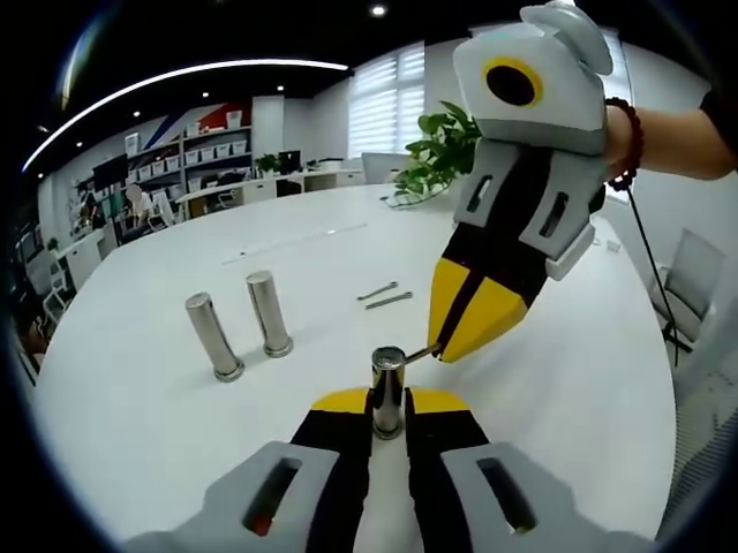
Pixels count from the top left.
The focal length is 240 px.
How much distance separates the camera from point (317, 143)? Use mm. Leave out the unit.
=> 4786
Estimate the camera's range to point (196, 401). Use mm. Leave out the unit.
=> 119
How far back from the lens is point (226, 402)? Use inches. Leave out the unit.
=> 4.9
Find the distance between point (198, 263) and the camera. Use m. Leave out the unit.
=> 0.327
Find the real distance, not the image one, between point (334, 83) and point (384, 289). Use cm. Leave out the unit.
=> 552.6
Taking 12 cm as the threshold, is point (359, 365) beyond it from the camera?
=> Yes
